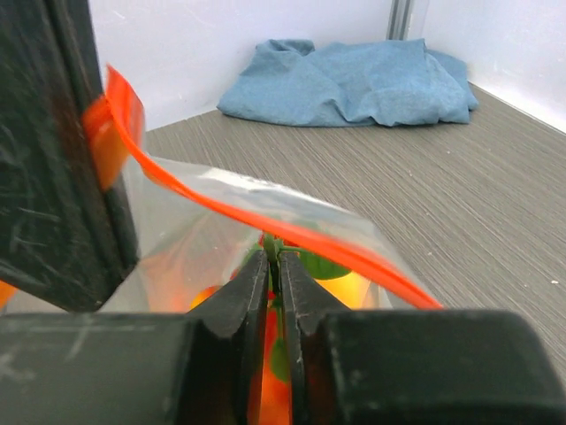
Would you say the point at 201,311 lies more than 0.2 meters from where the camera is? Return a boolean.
False
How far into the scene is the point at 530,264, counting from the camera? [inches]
Approx. 13.3 inches.
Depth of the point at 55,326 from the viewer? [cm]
Approx. 3.4 centimeters.
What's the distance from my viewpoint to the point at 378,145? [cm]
Approx. 47.7 centimeters.
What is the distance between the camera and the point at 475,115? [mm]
Approx. 510 millimeters.
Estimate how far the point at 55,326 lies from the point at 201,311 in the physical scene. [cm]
Approx. 5.1 centimeters.
